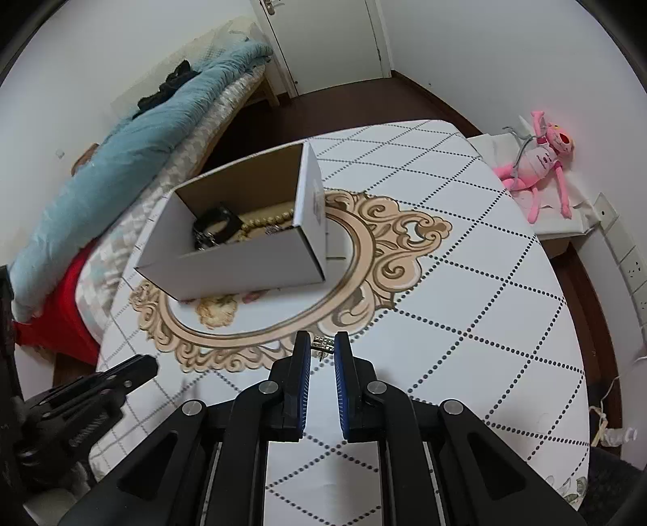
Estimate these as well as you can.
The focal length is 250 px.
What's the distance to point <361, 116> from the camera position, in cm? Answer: around 126.2 centimeters
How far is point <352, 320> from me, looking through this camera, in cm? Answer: around 19.0 centimeters
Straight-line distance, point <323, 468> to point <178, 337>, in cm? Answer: around 19.0 centimeters
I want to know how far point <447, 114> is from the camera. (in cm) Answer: around 106.5 centimeters
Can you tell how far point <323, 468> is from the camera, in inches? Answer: around 5.3 inches
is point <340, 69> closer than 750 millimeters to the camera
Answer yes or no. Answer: no
